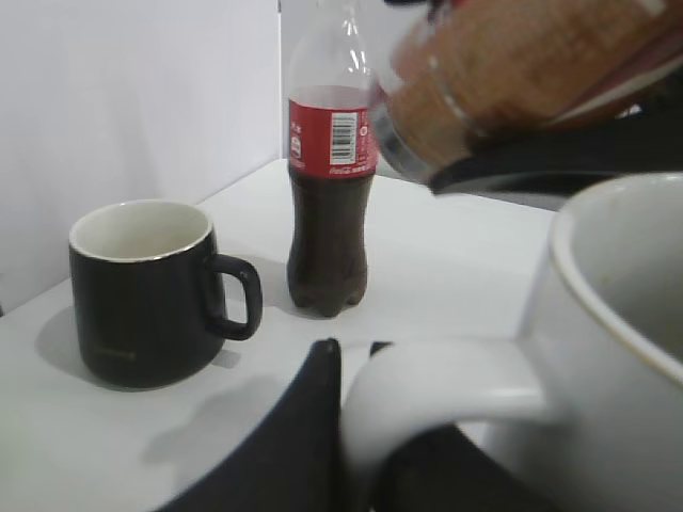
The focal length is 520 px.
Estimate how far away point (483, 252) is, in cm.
49.9
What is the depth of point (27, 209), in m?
0.376
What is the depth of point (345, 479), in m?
0.081
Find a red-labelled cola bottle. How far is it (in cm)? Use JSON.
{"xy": [329, 192], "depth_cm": 35.1}
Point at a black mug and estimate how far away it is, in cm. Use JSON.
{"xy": [144, 293], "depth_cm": 29.5}
